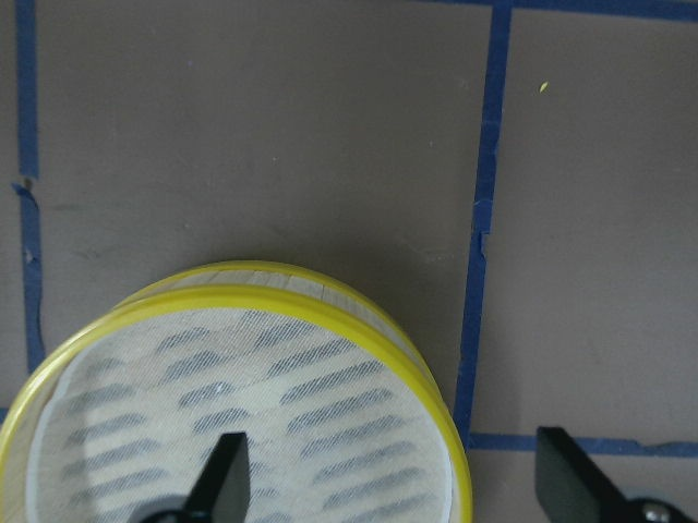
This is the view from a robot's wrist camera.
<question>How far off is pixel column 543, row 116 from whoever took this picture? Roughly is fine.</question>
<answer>26 centimetres</answer>
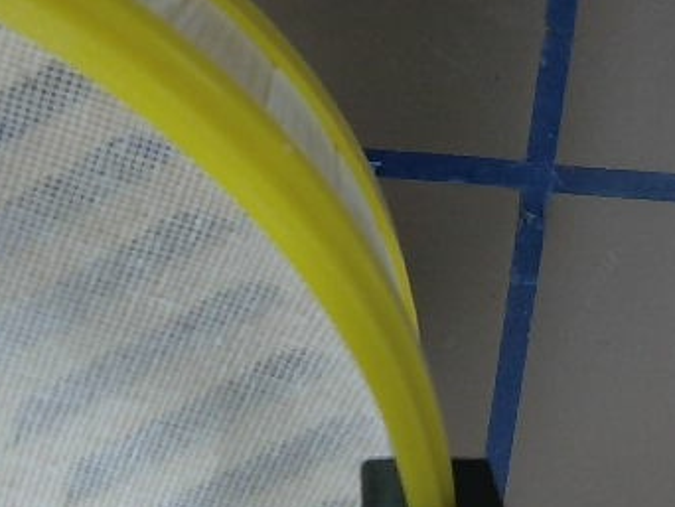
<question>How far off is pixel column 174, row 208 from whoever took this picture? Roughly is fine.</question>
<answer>15 centimetres</answer>
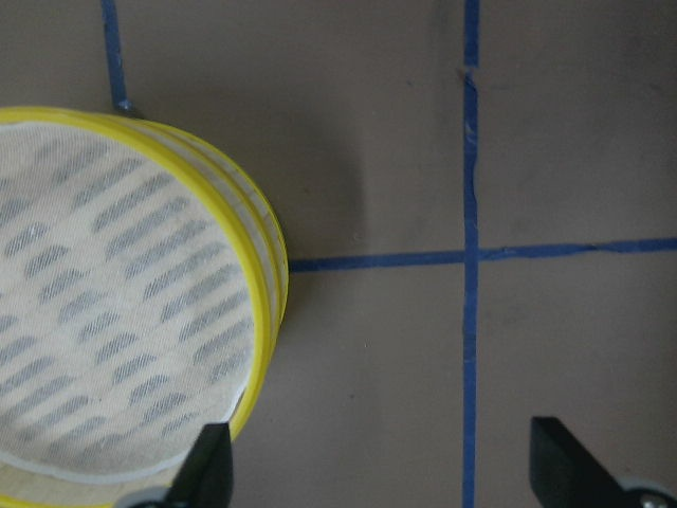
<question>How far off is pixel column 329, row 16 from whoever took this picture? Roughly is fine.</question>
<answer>37 centimetres</answer>
